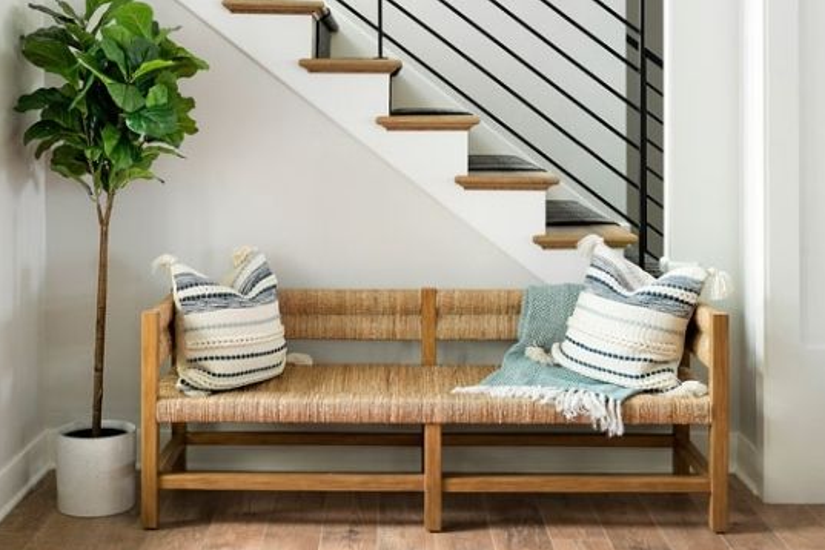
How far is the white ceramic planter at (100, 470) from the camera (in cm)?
379.3
